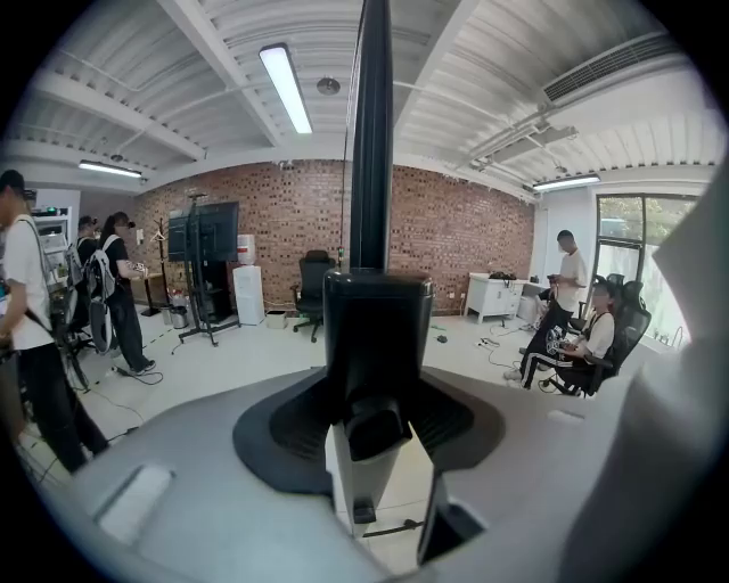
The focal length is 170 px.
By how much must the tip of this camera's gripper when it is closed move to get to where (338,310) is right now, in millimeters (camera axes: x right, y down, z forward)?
(-20, -43, -36)

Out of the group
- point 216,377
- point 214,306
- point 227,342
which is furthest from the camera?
point 214,306

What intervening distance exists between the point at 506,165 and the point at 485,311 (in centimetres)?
251.2

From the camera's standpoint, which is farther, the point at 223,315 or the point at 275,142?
the point at 223,315

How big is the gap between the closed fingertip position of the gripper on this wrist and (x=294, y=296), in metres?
2.129

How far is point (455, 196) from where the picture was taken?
241.5 centimetres

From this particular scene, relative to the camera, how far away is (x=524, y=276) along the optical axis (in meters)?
2.902

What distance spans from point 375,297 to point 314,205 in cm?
256.1

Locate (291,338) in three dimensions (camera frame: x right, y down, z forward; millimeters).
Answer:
(-926, 637, 1971)

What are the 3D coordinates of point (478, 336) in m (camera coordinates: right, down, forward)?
(1.577, 0.695, 2.115)

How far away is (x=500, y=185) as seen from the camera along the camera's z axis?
240.4 centimetres

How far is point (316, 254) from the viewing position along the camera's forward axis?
88.65 inches

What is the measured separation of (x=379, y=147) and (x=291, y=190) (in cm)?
267.6

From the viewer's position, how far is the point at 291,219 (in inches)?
88.47

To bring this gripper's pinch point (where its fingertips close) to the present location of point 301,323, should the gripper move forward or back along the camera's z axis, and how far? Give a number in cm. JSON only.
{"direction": "forward", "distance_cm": 208.4}

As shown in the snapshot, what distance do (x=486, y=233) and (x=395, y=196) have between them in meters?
1.772

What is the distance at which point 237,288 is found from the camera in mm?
2047

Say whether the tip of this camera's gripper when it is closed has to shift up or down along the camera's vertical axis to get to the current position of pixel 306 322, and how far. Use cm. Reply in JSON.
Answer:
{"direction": "down", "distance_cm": 42.9}

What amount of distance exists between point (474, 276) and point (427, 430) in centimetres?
315.6

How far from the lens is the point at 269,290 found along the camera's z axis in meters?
2.451

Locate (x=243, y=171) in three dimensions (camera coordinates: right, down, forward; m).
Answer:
(-1.864, -1.757, 1.979)

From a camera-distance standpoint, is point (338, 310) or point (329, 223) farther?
point (329, 223)

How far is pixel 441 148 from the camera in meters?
2.168

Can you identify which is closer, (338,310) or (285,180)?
(338,310)

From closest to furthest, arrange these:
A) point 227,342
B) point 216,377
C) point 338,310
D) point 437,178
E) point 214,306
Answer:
point 338,310
point 216,377
point 227,342
point 214,306
point 437,178

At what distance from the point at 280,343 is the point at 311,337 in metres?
0.372

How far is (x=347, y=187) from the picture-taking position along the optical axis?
222.6cm
